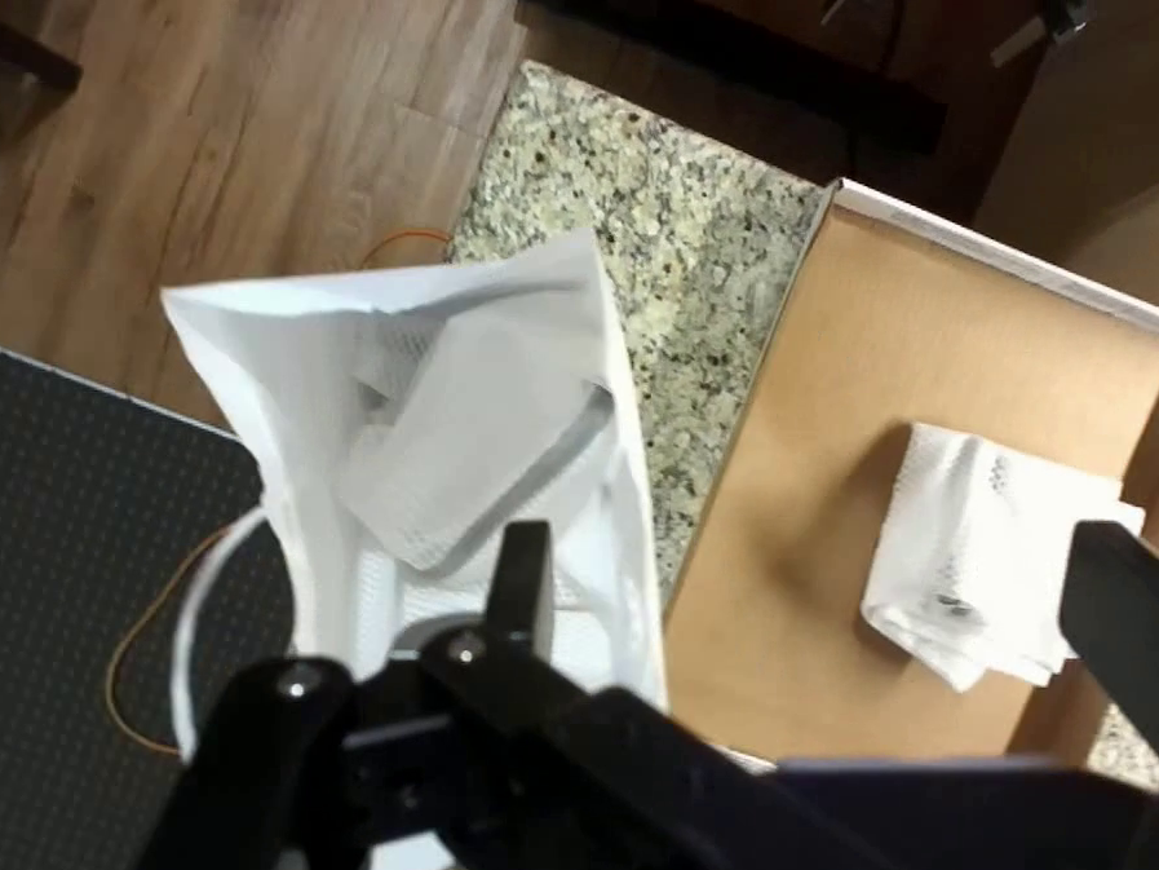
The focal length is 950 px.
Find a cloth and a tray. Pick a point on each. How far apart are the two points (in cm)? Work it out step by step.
Cloth: pixel (973, 556), depth ≈ 61.3 cm
Tray: pixel (799, 414), depth ≈ 66.6 cm
Gap across the image ≈ 14.1 cm
Depth gap = 66.6 − 61.3 = 5.3 cm
Distance = √(gap across the image² + depth gap²) = √(14.1² + 5.3²) = 15.1 cm
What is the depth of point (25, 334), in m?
1.392
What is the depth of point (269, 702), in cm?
10.3
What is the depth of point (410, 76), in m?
1.408
